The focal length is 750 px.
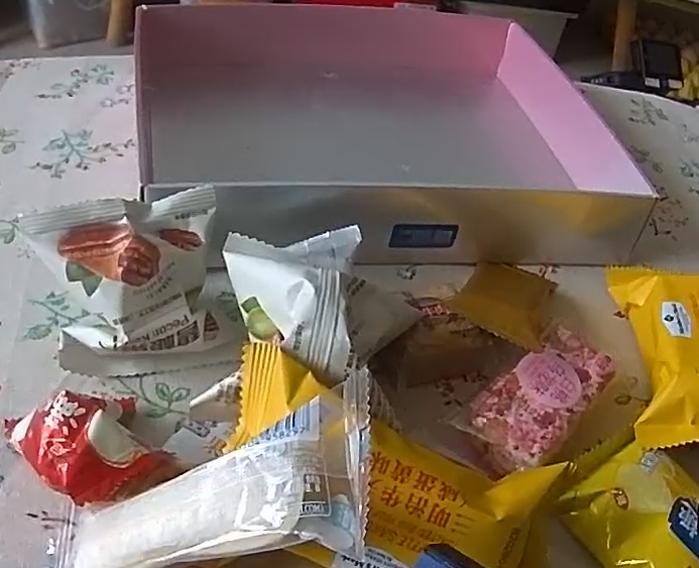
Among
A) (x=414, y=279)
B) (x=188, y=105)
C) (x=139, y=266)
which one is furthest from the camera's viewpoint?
(x=188, y=105)

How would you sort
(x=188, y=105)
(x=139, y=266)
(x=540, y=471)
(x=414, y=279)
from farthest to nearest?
(x=188, y=105) > (x=414, y=279) > (x=139, y=266) > (x=540, y=471)

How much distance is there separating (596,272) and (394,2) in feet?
2.831

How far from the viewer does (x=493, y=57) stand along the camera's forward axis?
503 mm

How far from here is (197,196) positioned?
0.283m

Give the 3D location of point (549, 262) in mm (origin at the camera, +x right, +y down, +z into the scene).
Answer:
(101, -12, 372)

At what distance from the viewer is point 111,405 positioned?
0.261 meters

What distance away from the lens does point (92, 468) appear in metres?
0.216

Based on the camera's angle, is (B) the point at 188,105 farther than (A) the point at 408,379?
Yes

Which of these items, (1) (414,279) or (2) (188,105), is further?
(2) (188,105)

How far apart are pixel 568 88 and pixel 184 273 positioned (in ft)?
0.903

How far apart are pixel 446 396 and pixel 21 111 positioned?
303 mm

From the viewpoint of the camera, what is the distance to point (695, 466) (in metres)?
0.287

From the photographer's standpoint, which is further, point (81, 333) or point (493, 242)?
point (493, 242)

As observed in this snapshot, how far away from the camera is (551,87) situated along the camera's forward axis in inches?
17.78

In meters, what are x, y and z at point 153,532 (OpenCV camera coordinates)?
(-0.052, 0.068, 0.194)

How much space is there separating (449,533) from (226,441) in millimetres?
92

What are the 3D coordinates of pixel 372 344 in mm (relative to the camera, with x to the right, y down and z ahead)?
(8, 21, 267)

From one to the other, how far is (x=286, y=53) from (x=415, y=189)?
193mm

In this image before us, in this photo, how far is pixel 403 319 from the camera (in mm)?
281

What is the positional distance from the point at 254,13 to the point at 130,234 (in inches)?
9.36

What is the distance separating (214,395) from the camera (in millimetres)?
248

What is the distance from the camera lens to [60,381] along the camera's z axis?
0.919 feet
